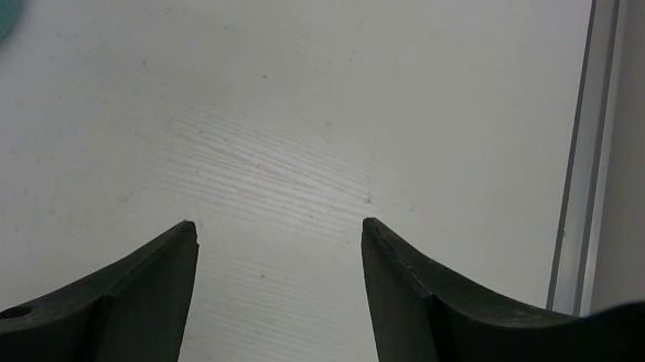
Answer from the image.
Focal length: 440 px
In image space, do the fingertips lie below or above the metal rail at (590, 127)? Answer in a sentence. In the picture, the fingertips are below the metal rail at (590, 127).
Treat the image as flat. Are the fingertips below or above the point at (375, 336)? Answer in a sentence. The fingertips appear above the point at (375, 336) in the image.
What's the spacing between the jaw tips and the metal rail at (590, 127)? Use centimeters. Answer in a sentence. The distance from the fingertips to the metal rail at (590, 127) is 39.6 cm.
